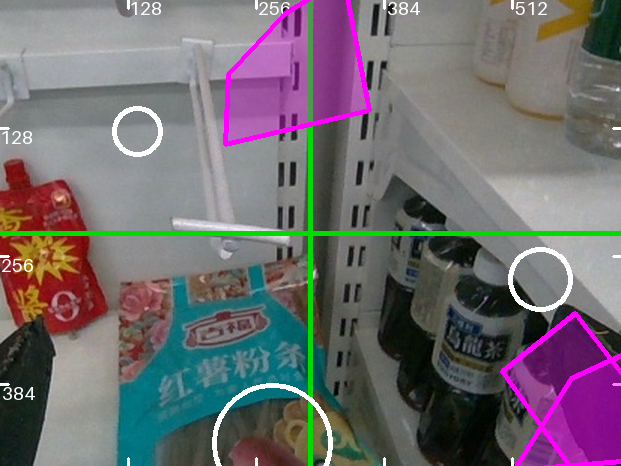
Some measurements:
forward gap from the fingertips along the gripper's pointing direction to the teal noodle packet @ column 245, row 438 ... 21.6 centimetres
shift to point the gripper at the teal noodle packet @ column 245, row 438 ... left by 0.6 centimetres; down by 29.0 centimetres
